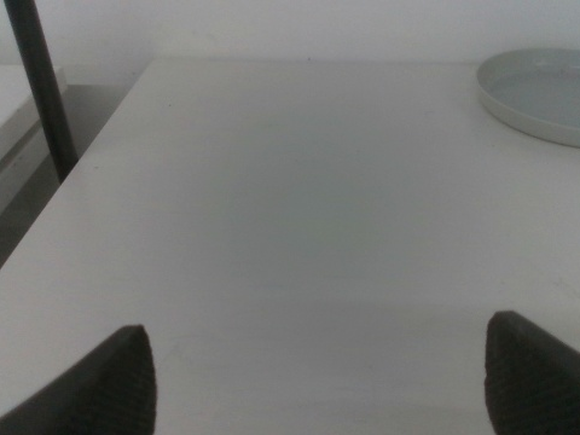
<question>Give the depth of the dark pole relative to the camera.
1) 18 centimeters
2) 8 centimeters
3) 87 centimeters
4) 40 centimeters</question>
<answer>4)</answer>
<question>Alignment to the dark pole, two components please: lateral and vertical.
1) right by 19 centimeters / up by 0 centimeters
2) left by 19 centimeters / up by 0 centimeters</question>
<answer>2)</answer>
